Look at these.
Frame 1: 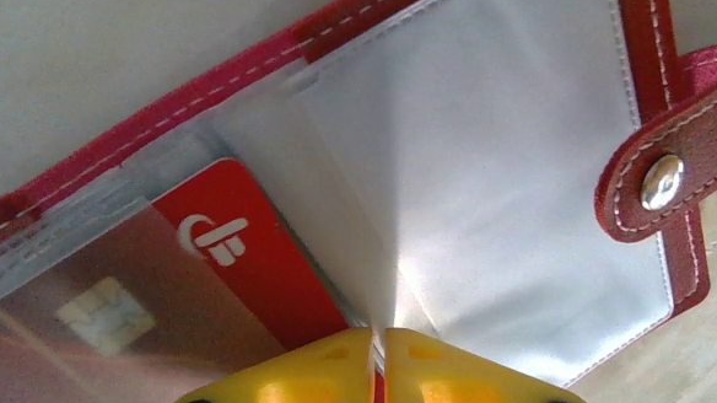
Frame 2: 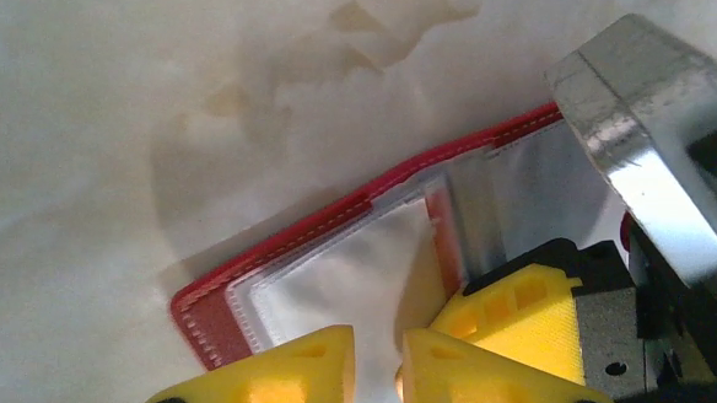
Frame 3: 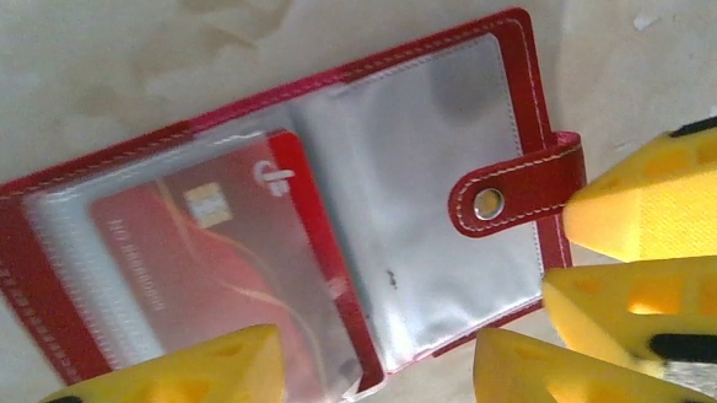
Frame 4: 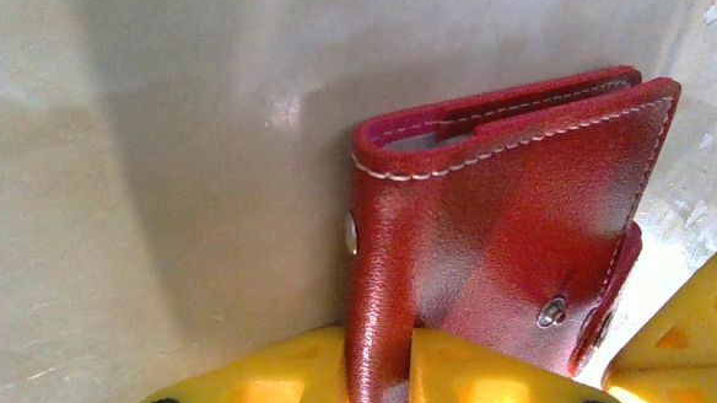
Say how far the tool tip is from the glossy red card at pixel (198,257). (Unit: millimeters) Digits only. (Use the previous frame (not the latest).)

59

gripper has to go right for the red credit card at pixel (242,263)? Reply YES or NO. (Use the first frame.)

NO.

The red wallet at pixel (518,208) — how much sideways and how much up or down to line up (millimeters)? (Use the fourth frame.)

right: 24 and up: 30

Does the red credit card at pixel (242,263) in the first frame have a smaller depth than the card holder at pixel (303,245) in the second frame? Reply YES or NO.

YES.

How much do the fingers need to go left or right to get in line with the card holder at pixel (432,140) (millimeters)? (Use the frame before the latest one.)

right: 17

